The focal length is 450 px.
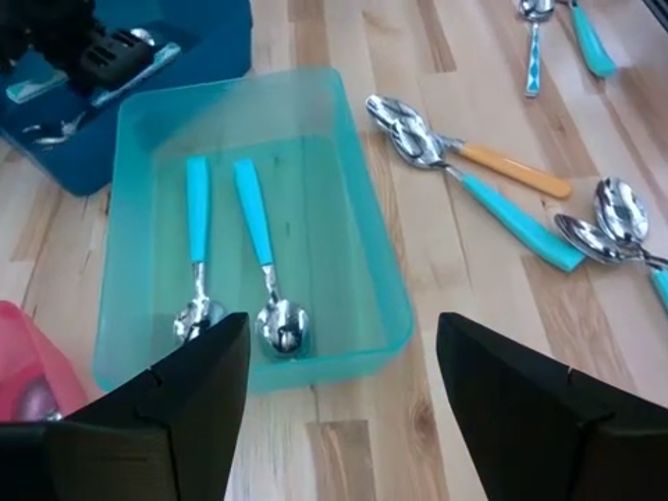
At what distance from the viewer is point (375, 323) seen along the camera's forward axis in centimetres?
32.9

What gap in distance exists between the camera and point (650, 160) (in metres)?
0.410

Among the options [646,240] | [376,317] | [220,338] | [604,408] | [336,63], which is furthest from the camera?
[336,63]

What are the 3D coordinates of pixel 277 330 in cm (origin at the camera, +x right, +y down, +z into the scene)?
(-3.9, 5.5, 30.7)

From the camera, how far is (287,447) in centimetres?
28.4

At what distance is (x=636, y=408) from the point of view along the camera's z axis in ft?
0.212

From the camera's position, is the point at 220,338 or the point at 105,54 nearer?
the point at 220,338

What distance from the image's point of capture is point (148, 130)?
1.275 feet

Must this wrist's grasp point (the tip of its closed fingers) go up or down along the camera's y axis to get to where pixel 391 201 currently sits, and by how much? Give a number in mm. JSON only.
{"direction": "up", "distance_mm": 62}

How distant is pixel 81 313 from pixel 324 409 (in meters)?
0.199

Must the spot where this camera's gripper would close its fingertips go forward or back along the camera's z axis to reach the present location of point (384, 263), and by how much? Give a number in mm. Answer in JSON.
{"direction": "forward", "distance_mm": 197}

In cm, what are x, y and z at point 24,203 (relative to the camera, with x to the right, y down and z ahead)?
(-28.1, -4.2, 38.7)

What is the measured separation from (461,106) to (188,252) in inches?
11.59

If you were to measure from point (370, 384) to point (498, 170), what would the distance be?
22.0cm

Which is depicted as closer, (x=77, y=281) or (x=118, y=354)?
(x=118, y=354)

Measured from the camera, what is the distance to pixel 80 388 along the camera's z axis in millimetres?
293

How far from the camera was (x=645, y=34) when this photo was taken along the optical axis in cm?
50.5

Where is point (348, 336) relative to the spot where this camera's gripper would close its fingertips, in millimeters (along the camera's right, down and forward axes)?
(8, 41, 215)

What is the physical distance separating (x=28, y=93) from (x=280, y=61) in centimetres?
26.7

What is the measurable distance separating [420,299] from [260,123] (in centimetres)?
21.8

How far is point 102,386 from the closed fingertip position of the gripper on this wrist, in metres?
0.193

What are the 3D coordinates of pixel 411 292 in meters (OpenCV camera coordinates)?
(0.057, 0.032, 0.343)

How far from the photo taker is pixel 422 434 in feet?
0.951

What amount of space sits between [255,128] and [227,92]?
0.044m

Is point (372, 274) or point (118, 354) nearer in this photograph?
point (118, 354)

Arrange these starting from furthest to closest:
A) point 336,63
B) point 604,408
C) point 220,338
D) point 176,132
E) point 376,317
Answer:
point 336,63 → point 176,132 → point 376,317 → point 220,338 → point 604,408

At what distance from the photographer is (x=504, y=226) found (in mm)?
374
